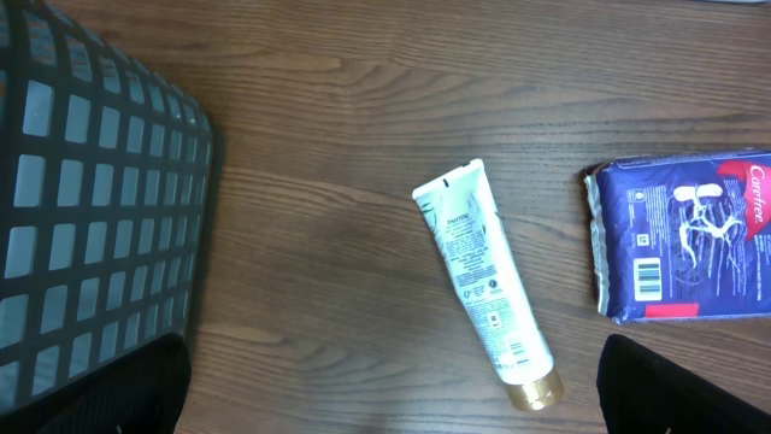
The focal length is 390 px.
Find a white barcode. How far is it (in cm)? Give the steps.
Location: (646, 264)
Edges: (648, 258), (648, 300)
Size in the image = 300 - 258 = 42 px
Physical size ≈ 3.3 cm
Depth = focal length · physical size / size in the image = 390 · 3.3 / 42 = 30.6 cm
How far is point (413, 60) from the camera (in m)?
0.38
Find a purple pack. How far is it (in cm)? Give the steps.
Location: (681, 206)
Edges: (677, 156), (685, 318)
Size in the image = √((685 - 677)² + (318 - 156)²) = 162 px
Physical size ≈ 12.5 cm
Depth = focal length · physical size / size in the image = 390 · 12.5 / 162 = 30.1 cm
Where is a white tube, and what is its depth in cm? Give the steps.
Location: (453, 199)
Edges: (445, 175), (549, 402)
Size in the image = √((549 - 445)² + (402 - 175)²) = 250 px
Physical size ≈ 21.1 cm
Depth = focal length · physical size / size in the image = 390 · 21.1 / 250 = 32.9 cm
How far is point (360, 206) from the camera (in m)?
0.39
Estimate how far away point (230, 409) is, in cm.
41.3
